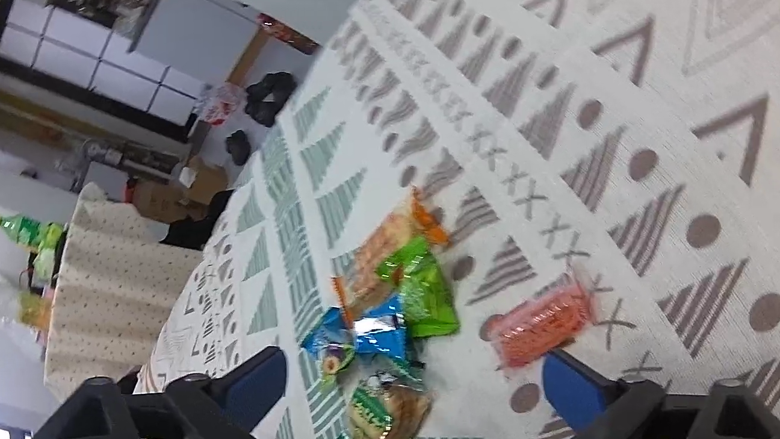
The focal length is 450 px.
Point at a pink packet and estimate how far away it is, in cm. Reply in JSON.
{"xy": [541, 323], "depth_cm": 20.0}
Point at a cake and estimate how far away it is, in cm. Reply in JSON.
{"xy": [390, 417], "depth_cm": 24.8}
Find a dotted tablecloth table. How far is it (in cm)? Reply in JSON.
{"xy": [111, 281], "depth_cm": 85.0}
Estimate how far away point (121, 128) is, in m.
2.741
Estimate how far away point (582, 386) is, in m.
0.103
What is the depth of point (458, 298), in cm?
26.6
